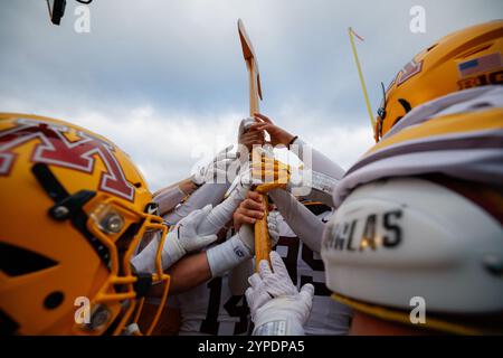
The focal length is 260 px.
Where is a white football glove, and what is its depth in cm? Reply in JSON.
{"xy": [277, 300], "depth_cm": 64.0}
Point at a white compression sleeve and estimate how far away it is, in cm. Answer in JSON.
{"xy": [319, 172], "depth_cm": 97.3}
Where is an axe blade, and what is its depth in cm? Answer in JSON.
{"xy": [249, 54], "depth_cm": 126.4}
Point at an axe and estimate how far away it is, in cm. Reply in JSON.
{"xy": [254, 109], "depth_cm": 116.1}
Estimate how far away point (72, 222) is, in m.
0.51
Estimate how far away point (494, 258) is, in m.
0.35
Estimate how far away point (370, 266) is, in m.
0.40
